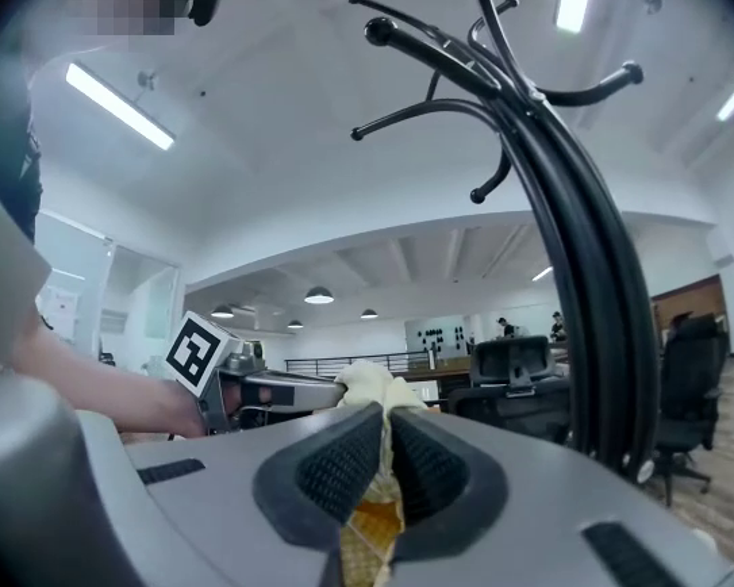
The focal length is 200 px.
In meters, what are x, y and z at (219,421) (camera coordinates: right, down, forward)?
(-0.139, 0.115, 0.148)

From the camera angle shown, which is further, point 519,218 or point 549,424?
point 519,218

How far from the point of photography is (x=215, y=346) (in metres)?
0.165

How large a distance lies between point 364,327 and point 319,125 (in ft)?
18.957

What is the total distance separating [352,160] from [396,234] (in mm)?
1048

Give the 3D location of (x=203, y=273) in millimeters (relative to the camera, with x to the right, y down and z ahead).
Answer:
(-2116, -275, 2290)

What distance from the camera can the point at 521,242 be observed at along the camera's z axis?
13.423 ft

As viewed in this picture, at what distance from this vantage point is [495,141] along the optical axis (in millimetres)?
1587

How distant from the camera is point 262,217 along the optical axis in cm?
215.1

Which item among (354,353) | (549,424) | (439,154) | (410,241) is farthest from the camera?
(354,353)

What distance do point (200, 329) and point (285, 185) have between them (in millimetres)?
2504

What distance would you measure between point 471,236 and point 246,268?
4327mm

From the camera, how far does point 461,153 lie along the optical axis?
1647 mm

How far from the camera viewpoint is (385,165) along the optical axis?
6.030ft

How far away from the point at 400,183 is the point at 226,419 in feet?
6.481

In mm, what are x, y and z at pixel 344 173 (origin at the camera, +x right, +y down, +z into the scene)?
(-252, -1232, 1955)

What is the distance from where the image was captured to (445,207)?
151.8 cm

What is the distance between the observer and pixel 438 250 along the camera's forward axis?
4.975 meters

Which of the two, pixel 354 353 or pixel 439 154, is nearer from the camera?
pixel 439 154

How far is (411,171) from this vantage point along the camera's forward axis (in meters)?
1.732

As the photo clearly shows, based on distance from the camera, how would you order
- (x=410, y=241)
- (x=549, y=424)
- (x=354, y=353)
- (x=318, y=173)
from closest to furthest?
(x=549, y=424) < (x=318, y=173) < (x=410, y=241) < (x=354, y=353)

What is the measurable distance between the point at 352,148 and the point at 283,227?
1.170 meters

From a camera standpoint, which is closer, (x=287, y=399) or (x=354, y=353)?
(x=287, y=399)
